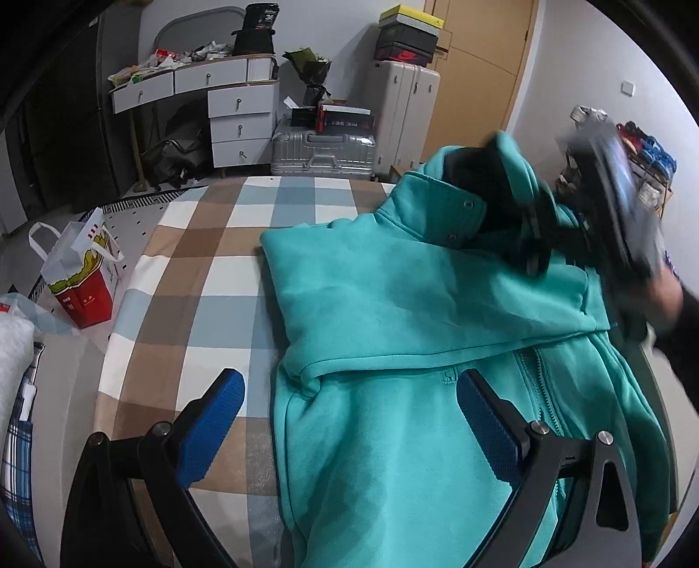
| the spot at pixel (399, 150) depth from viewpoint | 117.8 centimetres. |
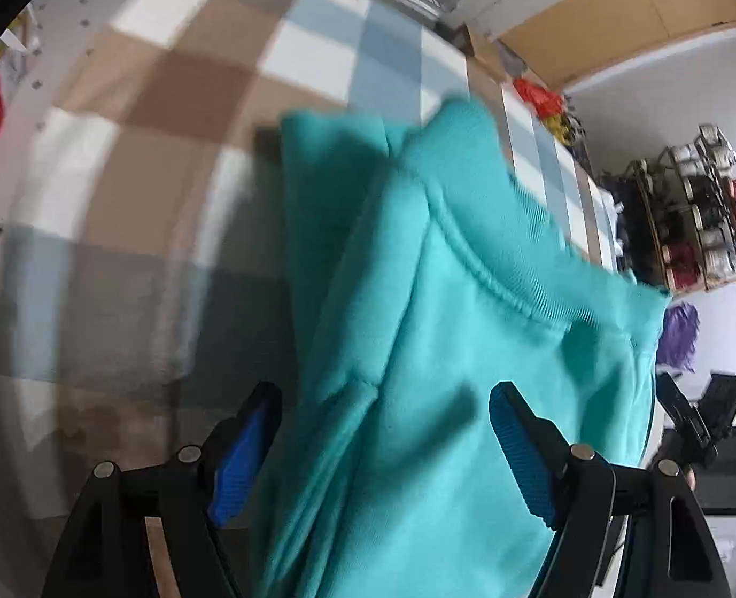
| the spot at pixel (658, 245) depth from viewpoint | 90.8 centimetres. |
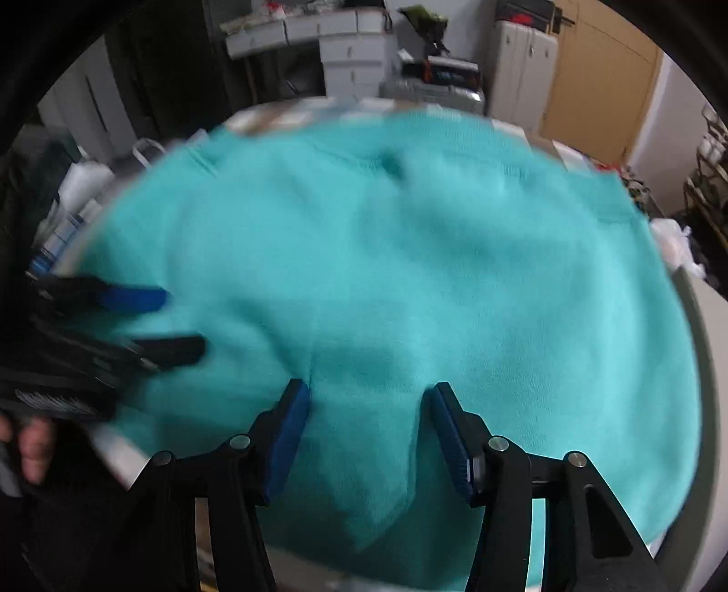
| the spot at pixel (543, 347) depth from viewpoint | 12.3 centimetres. |
